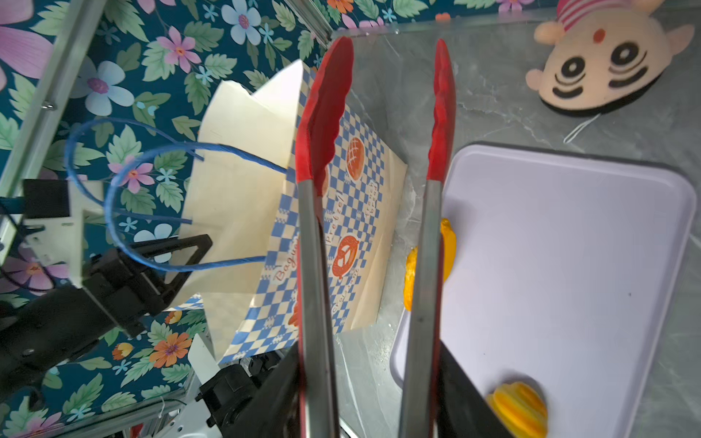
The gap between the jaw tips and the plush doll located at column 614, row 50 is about 380 mm.
